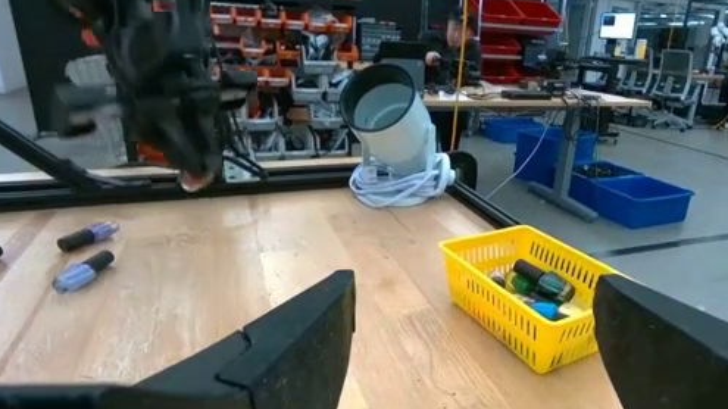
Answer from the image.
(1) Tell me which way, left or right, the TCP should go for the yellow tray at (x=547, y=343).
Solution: right
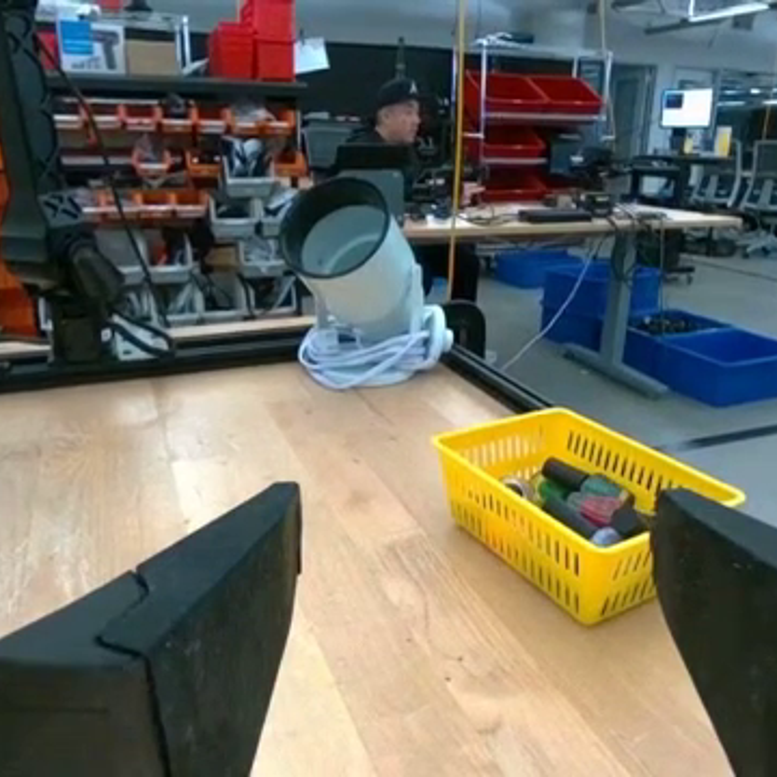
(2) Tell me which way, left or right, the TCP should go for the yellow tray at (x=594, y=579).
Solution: right
